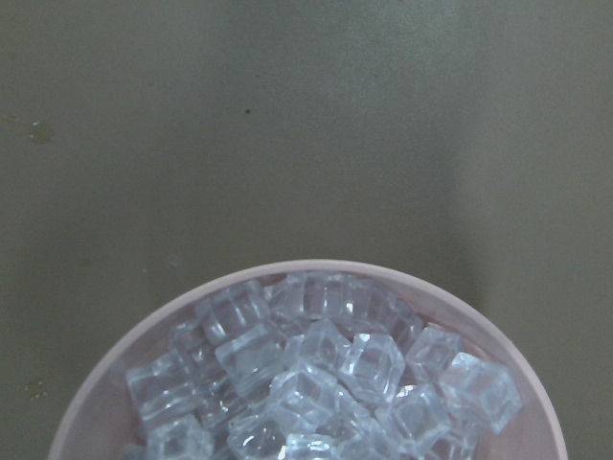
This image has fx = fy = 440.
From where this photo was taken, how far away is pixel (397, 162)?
256 mm
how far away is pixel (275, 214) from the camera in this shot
256 mm
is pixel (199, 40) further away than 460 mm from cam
no
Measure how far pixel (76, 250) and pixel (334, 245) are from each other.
148 mm
